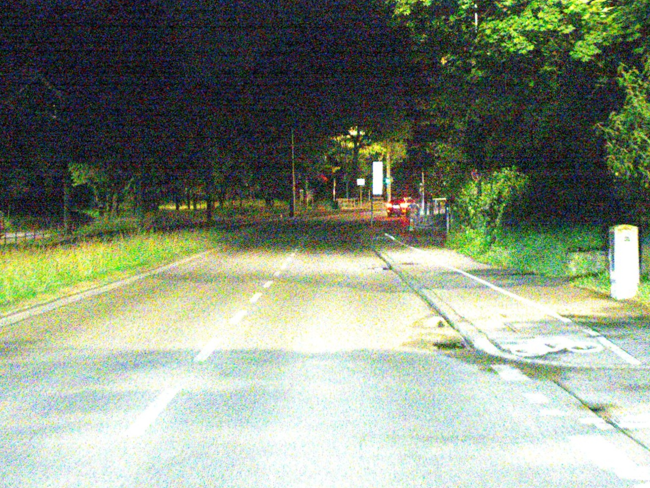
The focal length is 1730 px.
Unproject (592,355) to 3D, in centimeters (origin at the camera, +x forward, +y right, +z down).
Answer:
(1786, 277, 114)

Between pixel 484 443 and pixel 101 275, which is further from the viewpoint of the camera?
pixel 101 275

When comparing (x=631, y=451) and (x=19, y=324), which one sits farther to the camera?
(x=19, y=324)

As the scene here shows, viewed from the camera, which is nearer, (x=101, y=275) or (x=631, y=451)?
(x=631, y=451)

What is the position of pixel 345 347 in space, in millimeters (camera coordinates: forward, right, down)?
(19359, 224, 1149)

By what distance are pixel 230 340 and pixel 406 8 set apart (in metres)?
11.3

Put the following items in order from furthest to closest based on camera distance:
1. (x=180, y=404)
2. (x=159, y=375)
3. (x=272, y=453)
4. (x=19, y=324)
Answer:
1. (x=19, y=324)
2. (x=159, y=375)
3. (x=180, y=404)
4. (x=272, y=453)

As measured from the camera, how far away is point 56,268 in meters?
31.1

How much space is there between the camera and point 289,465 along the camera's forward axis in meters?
10.4

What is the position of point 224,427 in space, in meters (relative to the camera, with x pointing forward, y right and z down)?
(12.32, -0.72, 1.30)

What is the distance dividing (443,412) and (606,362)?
429cm

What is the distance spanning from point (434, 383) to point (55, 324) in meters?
8.26

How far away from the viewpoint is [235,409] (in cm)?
1335

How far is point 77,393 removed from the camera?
14326 mm

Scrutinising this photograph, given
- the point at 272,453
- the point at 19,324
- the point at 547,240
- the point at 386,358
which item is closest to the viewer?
the point at 272,453

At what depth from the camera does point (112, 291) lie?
3089 cm

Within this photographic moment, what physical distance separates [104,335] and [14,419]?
8.20 meters

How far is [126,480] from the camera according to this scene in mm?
9769

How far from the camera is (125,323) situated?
2253cm

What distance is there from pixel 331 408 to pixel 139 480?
383 centimetres

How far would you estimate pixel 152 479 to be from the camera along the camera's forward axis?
987 cm

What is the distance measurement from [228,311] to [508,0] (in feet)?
23.7

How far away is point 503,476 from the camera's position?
10.1 metres
